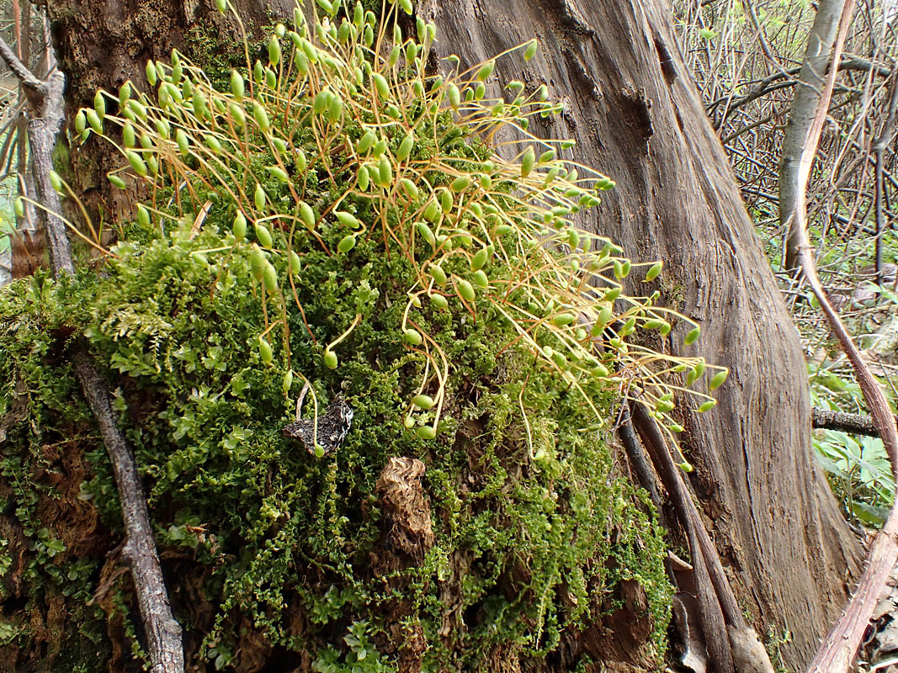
Q1. How wide must the gripper open to fit around the dry stick near (x=843, y=421)?
A1. 0.5 inches

